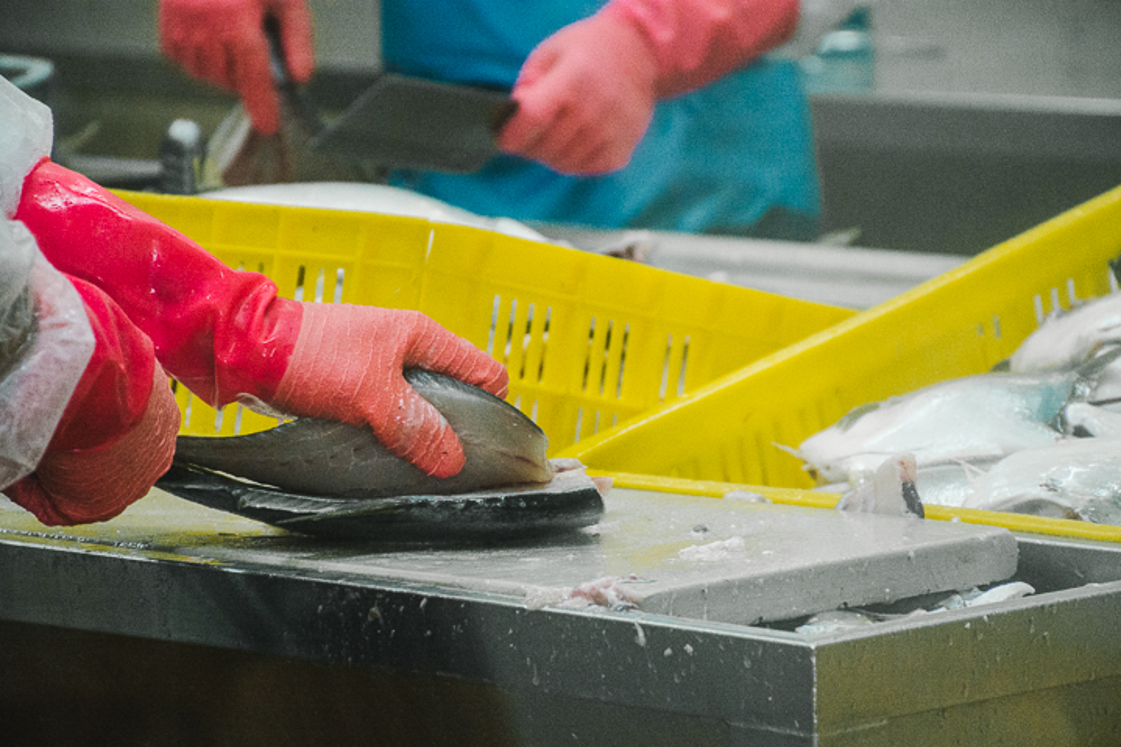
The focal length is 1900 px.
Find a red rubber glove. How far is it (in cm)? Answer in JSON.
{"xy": [254, 325], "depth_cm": 105.7}
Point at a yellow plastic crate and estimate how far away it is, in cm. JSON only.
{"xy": [505, 304], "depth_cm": 151.1}
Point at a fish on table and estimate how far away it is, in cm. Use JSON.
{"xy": [388, 482], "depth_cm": 109.2}
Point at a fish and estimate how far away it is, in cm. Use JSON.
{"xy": [403, 510], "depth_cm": 108.3}
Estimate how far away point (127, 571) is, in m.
1.059
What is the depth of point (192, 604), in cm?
104.2
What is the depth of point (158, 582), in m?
1.049
